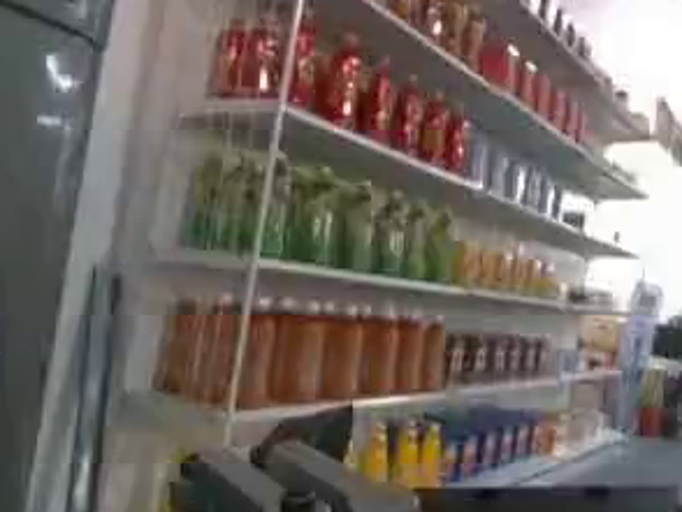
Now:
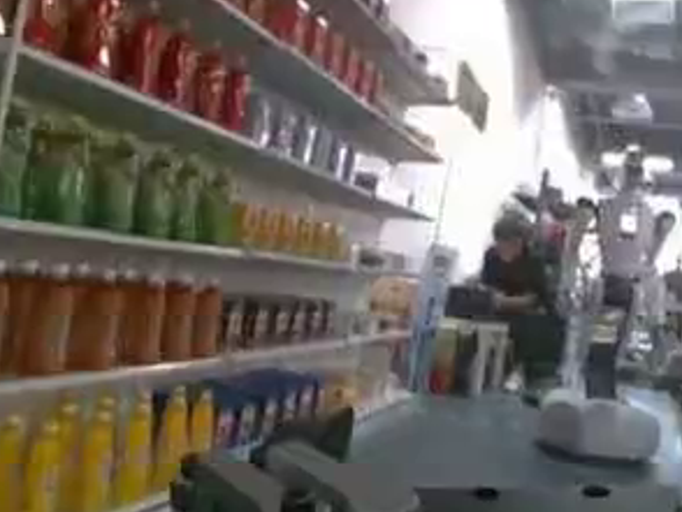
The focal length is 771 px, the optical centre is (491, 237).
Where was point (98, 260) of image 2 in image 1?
[343, 298]
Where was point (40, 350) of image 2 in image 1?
[298, 380]
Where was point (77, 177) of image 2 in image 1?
[326, 221]
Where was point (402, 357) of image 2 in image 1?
[611, 397]
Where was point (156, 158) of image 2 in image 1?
[389, 203]
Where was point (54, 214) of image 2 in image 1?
[308, 256]
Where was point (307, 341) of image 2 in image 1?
[522, 378]
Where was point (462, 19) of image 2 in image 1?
[659, 54]
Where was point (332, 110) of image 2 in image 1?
[541, 150]
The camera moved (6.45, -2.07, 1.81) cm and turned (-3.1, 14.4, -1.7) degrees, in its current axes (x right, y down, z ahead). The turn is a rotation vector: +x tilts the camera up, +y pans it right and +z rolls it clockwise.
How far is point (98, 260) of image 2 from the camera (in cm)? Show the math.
Match in image 1: (343, 298)
Lens distortion: small
Corrected for the turn = (343, 298) rotated by (3.1, -14.4, 1.7) degrees = (127, 252)
Parallax in x = 127 - 98 = 29 px
Pixels from centre = 127 - 491 = -364 px
Depth = (focal length * move right - pixels from centre * move ahead) / parallax = (771 * 6.45 - (-364) * 1.81) / 29 = (4972.95 - (-658.84)) / 29 = 5631.79 / 29 = 194.2 cm
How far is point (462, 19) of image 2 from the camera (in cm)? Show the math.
Match in image 1: (659, 54)
Lens distortion: small
Corrected for the turn = (659, 54) rotated by (3.1, -14.4, 1.7) degrees = (469, 16)
Parallax in x = 469 - 462 = 7 px, too small to triangulate
Depth ~ 529.5 cm
